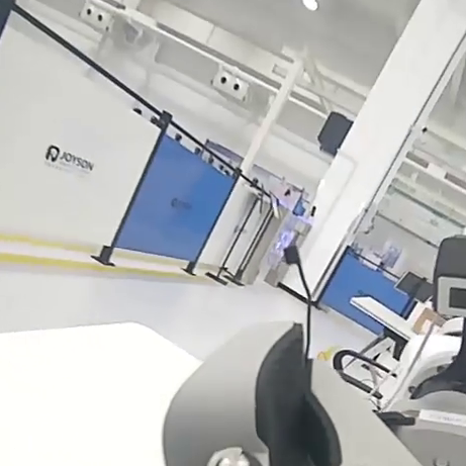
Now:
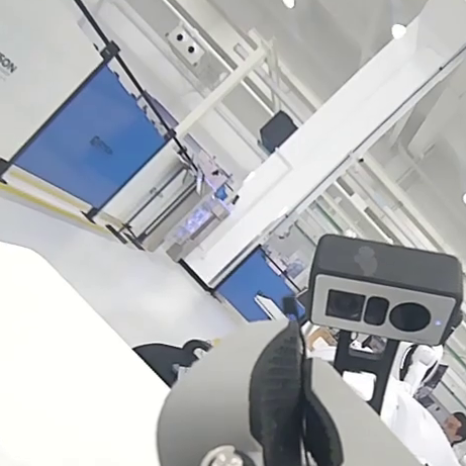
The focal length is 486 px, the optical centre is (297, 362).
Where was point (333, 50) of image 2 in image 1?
[367, 32]
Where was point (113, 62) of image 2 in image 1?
[170, 128]
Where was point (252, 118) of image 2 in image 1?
[308, 128]
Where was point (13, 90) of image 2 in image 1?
[97, 184]
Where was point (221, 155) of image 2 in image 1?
[290, 173]
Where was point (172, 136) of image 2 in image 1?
[239, 174]
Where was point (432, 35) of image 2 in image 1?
out of view
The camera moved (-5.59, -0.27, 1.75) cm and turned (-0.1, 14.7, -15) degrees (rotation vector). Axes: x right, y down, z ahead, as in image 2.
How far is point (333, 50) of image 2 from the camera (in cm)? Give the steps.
Match in image 1: (367, 32)
Lens distortion: too large to triangulate
Depth by eye ~ 498.6 cm
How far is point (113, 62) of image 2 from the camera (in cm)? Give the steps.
Match in image 1: (170, 128)
Lens distortion: too large to triangulate
Depth by eye ~ 305.4 cm
